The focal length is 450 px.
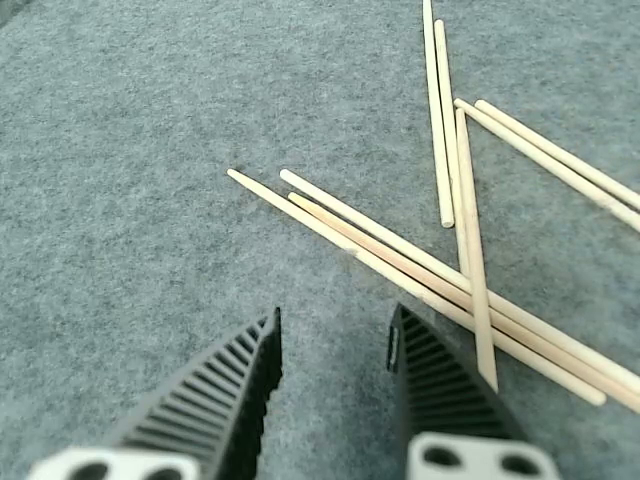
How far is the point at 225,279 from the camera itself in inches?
8.33

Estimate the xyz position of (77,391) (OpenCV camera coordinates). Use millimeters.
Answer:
(-103, 64, 194)

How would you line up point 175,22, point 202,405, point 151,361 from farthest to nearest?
point 175,22
point 151,361
point 202,405

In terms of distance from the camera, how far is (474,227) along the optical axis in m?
0.206

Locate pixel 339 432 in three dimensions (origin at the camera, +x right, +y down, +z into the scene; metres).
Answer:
(0.008, 0.073, 0.172)

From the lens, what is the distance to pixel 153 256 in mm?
223

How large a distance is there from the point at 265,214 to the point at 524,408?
0.463ft

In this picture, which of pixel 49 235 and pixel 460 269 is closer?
pixel 460 269

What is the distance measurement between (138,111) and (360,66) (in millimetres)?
139

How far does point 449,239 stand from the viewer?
20.8cm

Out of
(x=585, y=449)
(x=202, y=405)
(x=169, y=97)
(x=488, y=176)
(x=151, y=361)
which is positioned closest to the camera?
(x=202, y=405)

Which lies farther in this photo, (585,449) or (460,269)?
(460,269)

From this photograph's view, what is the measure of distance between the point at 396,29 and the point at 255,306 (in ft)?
0.657

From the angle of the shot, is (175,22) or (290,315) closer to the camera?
(290,315)

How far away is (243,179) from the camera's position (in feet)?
0.785

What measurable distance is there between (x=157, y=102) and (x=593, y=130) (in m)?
0.247

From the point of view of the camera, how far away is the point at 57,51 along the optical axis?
12.78 inches

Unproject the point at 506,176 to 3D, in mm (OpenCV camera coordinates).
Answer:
(92, -32, 222)

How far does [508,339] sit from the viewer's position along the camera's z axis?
180mm

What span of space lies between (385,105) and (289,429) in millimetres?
177

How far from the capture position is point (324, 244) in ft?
0.703

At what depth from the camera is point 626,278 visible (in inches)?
7.43

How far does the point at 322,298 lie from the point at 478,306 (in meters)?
0.066
